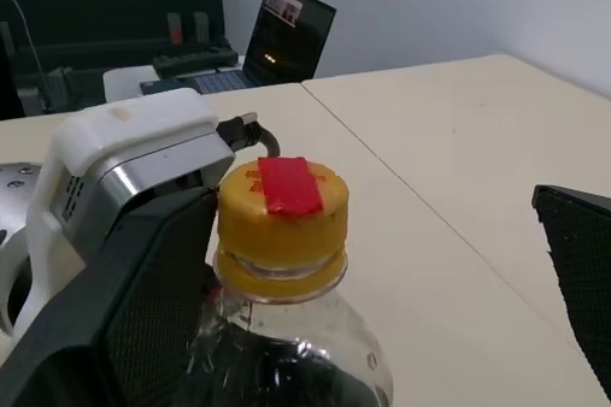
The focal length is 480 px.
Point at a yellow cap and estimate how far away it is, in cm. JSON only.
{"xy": [275, 258], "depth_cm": 8.9}
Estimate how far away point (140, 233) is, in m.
0.072
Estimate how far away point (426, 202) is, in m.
0.439
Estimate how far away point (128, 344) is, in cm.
6.1
